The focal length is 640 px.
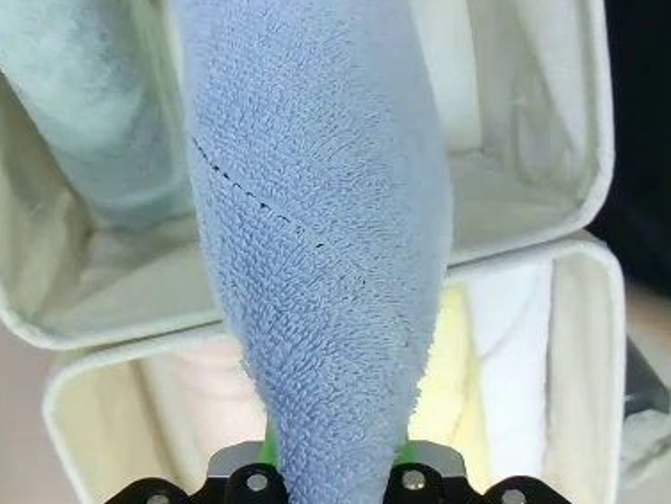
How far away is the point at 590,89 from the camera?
0.898 feet

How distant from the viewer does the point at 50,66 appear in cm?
23.2

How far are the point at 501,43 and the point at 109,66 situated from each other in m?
0.210

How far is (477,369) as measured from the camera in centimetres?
31.5

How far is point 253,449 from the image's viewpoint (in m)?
0.120

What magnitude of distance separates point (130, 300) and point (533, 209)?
196 mm

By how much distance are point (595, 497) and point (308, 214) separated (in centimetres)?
33.7

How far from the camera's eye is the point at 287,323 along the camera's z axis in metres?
0.110

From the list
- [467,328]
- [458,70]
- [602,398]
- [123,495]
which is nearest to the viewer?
[123,495]

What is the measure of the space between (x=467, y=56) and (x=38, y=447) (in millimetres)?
408

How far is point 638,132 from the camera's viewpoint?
38.0 cm

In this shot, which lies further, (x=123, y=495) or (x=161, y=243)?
(x=161, y=243)

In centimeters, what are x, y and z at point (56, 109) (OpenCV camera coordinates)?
(-12.1, -6.1, 25.9)

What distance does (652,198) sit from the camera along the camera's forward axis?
38.8cm

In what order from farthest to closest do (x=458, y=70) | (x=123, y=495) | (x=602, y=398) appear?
(x=458, y=70)
(x=602, y=398)
(x=123, y=495)

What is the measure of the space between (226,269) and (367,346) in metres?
0.029

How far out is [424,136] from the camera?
0.411 feet

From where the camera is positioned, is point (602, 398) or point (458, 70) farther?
point (458, 70)

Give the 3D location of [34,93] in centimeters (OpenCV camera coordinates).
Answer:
(-12.6, -6.6, 24.6)

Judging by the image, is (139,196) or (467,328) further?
(139,196)

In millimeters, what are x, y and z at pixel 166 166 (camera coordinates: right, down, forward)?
(-91, -46, 337)

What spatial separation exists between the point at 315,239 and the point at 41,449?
16.49 inches

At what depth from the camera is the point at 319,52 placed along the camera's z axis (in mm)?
116
